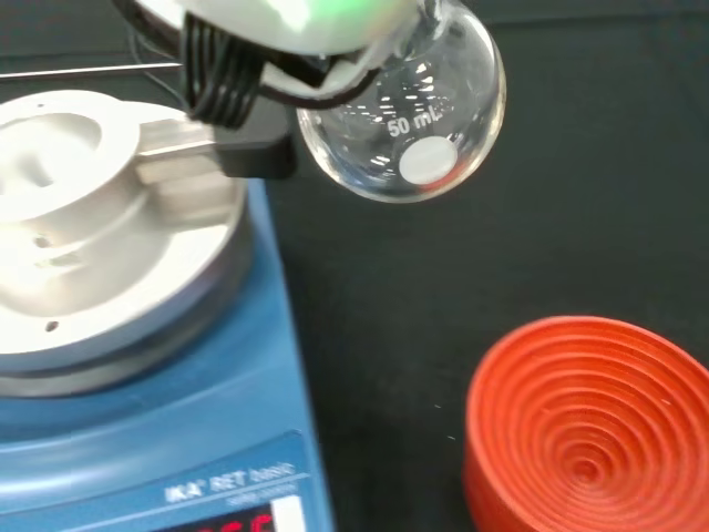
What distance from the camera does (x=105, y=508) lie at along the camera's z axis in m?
0.224

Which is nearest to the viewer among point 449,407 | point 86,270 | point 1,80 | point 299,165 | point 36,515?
point 36,515

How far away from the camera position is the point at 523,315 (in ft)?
1.113

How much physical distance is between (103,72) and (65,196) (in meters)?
0.298

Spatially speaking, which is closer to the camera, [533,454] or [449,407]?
[533,454]

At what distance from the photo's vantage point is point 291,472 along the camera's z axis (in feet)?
0.753

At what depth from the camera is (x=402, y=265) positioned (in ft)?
1.198

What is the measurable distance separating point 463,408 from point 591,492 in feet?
0.212

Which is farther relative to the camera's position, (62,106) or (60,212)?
(62,106)

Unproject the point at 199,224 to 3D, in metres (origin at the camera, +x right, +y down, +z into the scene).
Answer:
(-0.061, -0.017, 0.263)

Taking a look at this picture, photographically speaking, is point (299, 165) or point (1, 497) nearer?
point (1, 497)

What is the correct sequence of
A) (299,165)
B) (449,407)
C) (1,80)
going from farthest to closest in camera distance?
(1,80) → (299,165) → (449,407)

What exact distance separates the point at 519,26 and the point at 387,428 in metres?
0.353

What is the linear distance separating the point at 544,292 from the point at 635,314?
0.144 feet

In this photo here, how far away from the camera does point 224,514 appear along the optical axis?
0.222m

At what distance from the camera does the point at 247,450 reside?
0.235 meters

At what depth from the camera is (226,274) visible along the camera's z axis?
0.266 m

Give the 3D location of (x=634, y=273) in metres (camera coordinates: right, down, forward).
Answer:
(0.144, 0.003, 0.354)

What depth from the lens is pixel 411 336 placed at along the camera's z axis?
0.334 m

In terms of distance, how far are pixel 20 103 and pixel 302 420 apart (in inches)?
6.86

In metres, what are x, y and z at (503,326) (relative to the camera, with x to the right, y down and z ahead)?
(0.072, 0.029, 0.335)

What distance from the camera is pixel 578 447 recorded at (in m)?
0.275

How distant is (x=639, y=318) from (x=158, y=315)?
22.9 centimetres
